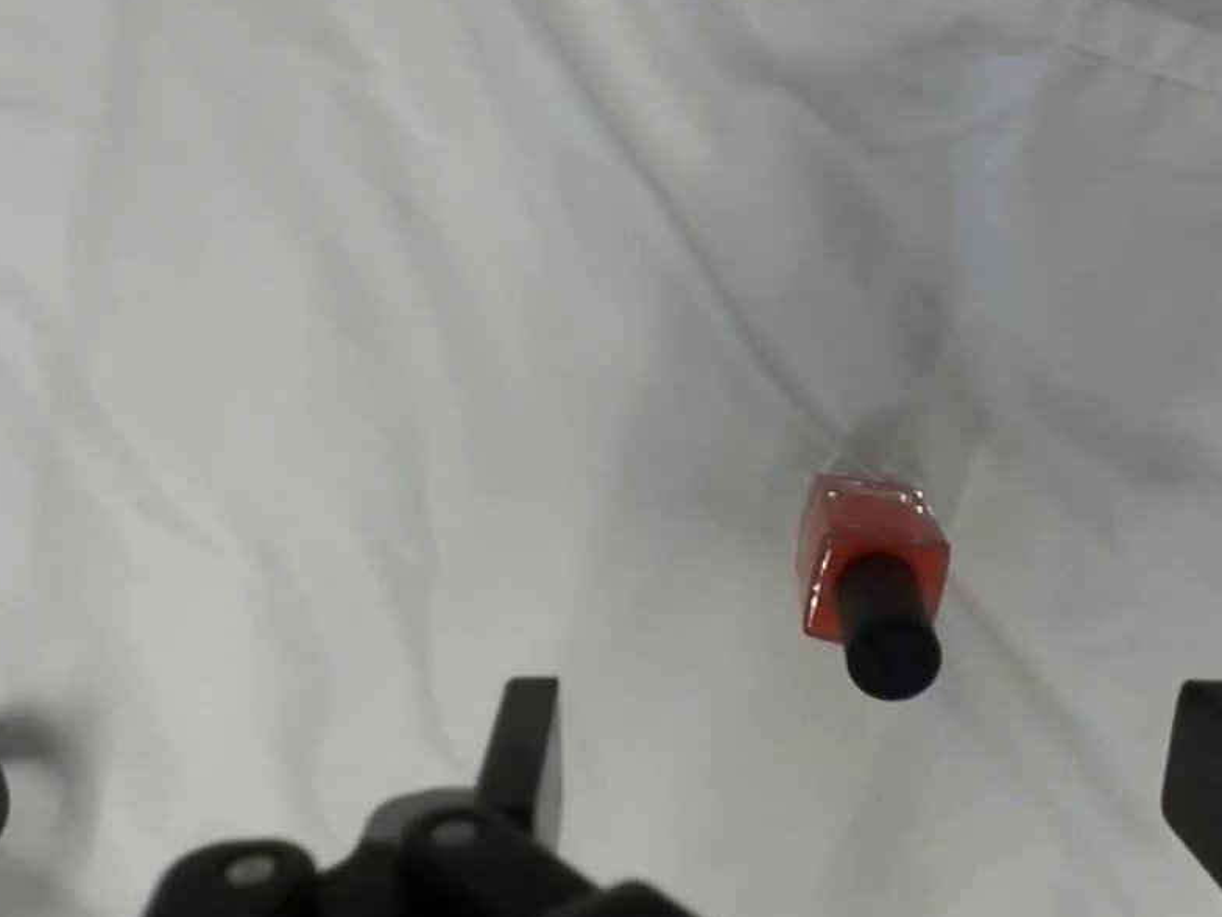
**gripper aperture needed for the black cap, in metres?**
0.016 meters

